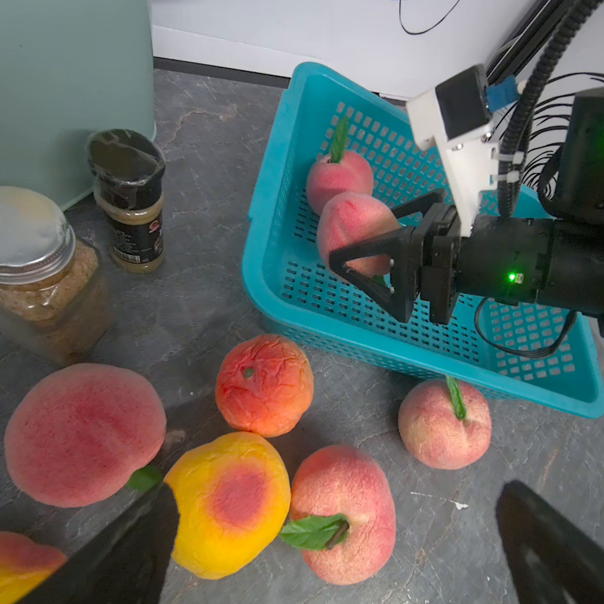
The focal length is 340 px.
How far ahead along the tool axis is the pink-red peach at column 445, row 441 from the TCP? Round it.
The pink-red peach at column 445, row 441: 14 centimeters.
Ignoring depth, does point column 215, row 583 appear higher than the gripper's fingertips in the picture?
No.
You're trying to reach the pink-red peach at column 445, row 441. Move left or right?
Looks like right.
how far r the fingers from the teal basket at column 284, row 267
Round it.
Distance is 27 centimeters.
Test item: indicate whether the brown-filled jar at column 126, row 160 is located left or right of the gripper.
Pretty sure it's left.
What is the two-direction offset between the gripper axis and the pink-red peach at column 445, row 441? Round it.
Go 9 centimeters right and 13 centimeters down.
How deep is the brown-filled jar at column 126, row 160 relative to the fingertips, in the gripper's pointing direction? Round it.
Approximately 15 centimeters.
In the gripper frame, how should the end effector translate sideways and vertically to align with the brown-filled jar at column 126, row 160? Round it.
You'd move 12 centimeters left and 7 centimeters up.
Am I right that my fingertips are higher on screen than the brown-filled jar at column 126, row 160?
No.
